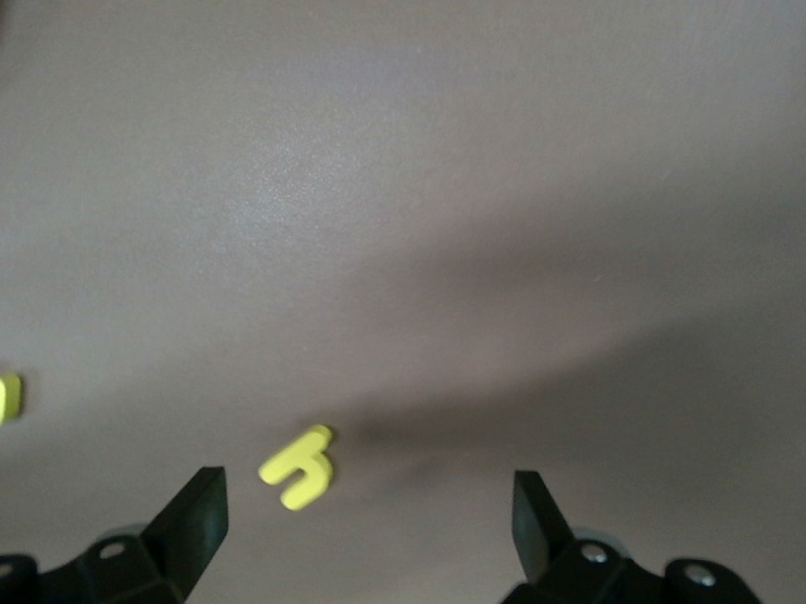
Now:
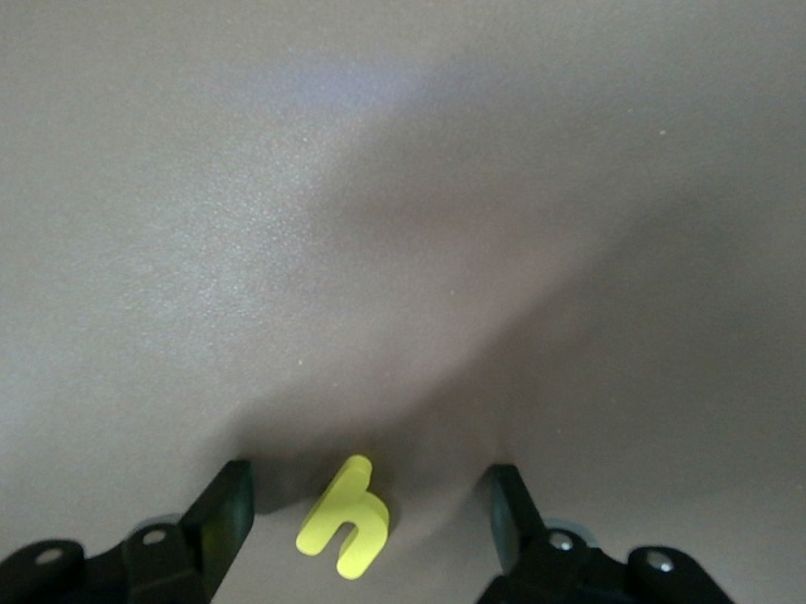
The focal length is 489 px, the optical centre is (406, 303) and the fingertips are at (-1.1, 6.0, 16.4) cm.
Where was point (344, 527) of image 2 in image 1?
[297, 471]
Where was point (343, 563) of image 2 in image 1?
[289, 497]
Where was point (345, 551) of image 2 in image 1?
[293, 489]
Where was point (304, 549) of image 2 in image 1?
[264, 478]
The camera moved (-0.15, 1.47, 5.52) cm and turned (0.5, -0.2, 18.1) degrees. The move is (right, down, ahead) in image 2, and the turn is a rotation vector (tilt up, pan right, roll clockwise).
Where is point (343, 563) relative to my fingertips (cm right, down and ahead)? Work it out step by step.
In image 1: (289, 497)
Lens distortion: small
With the camera's turn undone = (289, 497) rotated by (-0.5, 0.2, -18.1) degrees = (357, 528)
Parallax in y = 528 - 563 = -35 px
Pixels from centre = 528 - 303 = 225 px
Depth = (focal length * move down - pixels from centre * move ahead) / parallax = (489 * 1.47 - 225 * 5.52) / (-35) = (718.83 - 1242) / (-35) = -523.17 / (-35) = 14.9 cm
Right of the camera = (x - centre x) * depth / focal length = (343 - 406) * 14.9 / 489 = -1.9 cm
Down from the camera = (y - centre y) * depth / focal length = (563 - 303) * 14.9 / 489 = 7.9 cm
From the fingertips = (right, down, depth) - fingertips = (-1.9, 7.9, 14.9) - (-1.1, 6.0, 16.4) = (-0.8, 1.9, -1.5) cm
Between the fingers? no
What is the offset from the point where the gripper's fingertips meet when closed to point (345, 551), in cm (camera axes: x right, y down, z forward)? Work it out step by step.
In image 1: (293, 489)
Lens distortion: small
With the camera's turn undone = (293, 489) rotated by (-0.5, 0.2, -18.1) degrees = (359, 519)
Parallax in y = 519 - 551 = -32 px
Pixels from centre = 519 - 303 = 216 px
Depth = (focal length * move down - pixels from centre * move ahead) / parallax = (489 * 1.47 - 216 * 5.52) / (-32) = (718.83 - 1192.32) / (-32) = -473.49 / (-32) = 14.8 cm
Right of the camera = (x - centre x) * depth / focal length = (345 - 406) * 14.8 / 489 = -1.8 cm
Down from the camera = (y - centre y) * depth / focal length = (551 - 303) * 14.8 / 489 = 7.5 cm
From the fingertips = (right, down, depth) - fingertips = (-1.8, 7.5, 14.8) - (-1.1, 6.0, 16.4) = (-0.7, 1.5, -1.6) cm
Between the fingers? maybe
